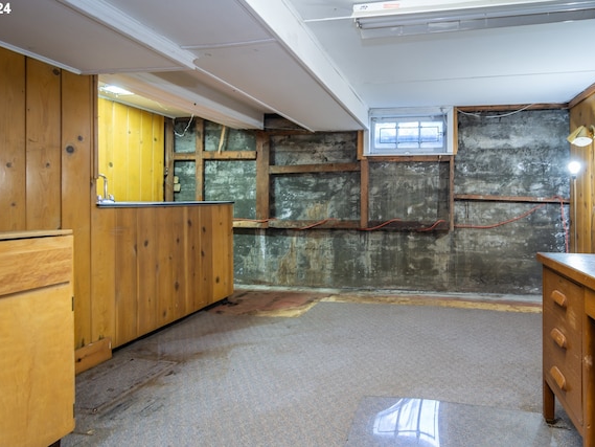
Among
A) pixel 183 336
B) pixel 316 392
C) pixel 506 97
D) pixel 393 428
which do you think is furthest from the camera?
pixel 506 97

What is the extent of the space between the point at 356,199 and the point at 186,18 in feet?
11.0

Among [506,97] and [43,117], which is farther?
[506,97]

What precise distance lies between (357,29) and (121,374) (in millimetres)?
2626

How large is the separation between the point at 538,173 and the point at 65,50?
4.63m

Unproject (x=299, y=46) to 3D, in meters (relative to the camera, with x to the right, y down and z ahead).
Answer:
(0.01, -1.07, 2.43)

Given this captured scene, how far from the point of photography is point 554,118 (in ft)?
14.6

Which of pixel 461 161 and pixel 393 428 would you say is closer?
pixel 393 428

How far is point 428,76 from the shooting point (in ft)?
11.7

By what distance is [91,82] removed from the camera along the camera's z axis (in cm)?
256

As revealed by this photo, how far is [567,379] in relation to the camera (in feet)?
5.27

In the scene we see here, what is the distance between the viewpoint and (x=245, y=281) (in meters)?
5.30

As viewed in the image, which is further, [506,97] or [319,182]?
[319,182]

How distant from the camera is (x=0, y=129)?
2.04 metres

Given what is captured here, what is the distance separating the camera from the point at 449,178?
184 inches

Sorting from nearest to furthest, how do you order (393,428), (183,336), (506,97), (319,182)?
(393,428) → (183,336) → (506,97) → (319,182)

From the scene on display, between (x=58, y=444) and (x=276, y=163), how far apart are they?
3989 mm

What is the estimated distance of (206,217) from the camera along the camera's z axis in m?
3.91

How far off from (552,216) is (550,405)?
10.6ft

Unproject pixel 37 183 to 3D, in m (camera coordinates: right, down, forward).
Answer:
(-1.45, -0.22, 2.24)

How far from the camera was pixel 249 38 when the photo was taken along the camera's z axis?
214 cm

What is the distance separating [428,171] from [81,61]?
374 cm

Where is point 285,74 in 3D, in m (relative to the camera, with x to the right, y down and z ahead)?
(-0.08, -1.03, 2.77)
